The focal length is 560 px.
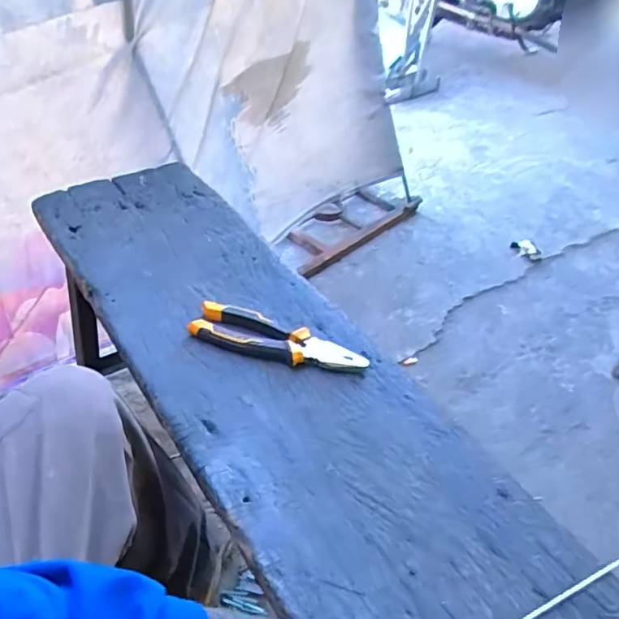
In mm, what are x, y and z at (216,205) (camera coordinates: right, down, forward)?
(-142, -156, 848)

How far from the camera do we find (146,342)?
0.62m

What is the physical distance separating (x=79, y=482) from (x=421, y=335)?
94.0cm

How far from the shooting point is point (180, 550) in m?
0.61

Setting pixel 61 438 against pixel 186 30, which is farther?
pixel 186 30

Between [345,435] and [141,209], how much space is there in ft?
1.57

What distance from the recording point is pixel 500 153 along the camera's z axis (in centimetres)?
190.8

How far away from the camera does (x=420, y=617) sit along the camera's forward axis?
0.43m

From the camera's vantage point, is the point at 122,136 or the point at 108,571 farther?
the point at 122,136

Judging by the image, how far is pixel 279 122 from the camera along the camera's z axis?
136.4 cm

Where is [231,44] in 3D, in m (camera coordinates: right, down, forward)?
(-0.171, -0.567, 1.227)

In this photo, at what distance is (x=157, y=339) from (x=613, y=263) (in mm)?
1296

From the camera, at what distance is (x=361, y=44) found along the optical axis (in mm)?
1445

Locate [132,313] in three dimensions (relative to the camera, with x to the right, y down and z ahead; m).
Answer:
(-0.208, 0.006, 0.645)

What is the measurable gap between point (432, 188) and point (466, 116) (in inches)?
21.85

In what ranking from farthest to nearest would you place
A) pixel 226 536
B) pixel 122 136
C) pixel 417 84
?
pixel 417 84 > pixel 122 136 > pixel 226 536

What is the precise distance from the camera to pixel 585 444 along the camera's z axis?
1.06 metres

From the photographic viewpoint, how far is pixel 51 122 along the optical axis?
100.0 cm

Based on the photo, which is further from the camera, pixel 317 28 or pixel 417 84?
pixel 417 84

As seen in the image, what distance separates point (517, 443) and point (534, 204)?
34.44 inches

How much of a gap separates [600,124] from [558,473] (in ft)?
5.18

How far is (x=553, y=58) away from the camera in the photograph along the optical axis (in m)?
2.51

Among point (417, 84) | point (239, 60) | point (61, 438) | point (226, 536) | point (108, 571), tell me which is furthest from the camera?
point (417, 84)
